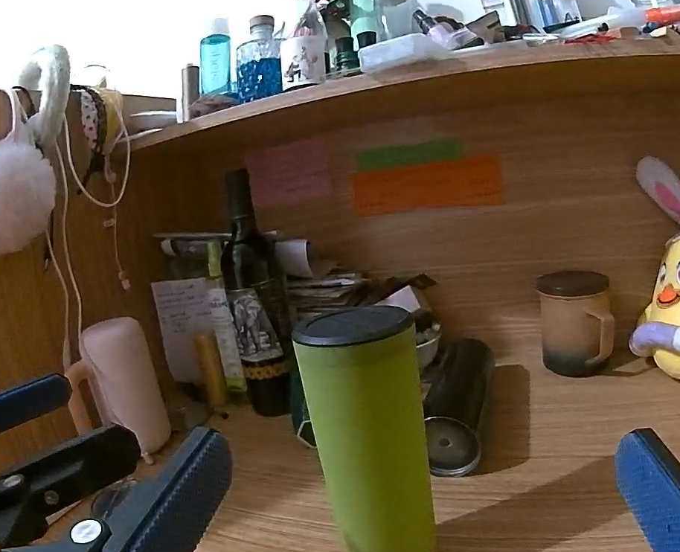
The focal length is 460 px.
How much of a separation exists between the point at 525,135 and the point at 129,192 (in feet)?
1.73

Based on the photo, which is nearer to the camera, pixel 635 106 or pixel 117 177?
pixel 635 106

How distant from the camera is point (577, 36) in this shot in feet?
1.06

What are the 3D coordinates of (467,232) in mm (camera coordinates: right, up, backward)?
(168, 59, -593)

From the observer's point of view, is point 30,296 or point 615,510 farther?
point 30,296

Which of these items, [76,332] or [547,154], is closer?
[76,332]

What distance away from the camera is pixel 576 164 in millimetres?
515

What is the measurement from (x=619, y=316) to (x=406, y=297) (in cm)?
29.1

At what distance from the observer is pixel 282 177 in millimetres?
689

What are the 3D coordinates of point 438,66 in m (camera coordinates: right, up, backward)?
(0.078, 0.181, -0.359)

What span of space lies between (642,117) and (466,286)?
0.33m

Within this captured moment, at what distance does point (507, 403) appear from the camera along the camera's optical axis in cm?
47.2

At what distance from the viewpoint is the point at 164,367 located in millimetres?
623

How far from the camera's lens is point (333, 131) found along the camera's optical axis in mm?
639

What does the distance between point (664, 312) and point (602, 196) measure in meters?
0.18

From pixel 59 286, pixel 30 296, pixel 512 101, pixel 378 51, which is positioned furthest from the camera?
pixel 512 101

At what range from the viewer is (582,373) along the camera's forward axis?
0.48m

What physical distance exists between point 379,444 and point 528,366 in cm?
39.5

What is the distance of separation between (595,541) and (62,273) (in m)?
0.58

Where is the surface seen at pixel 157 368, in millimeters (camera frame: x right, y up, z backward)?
(-264, -126, -609)

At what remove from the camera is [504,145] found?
54.8cm

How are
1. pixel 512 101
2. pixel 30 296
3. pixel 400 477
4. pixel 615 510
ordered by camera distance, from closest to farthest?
pixel 400 477, pixel 615 510, pixel 30 296, pixel 512 101

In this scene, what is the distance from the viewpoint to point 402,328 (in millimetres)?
223
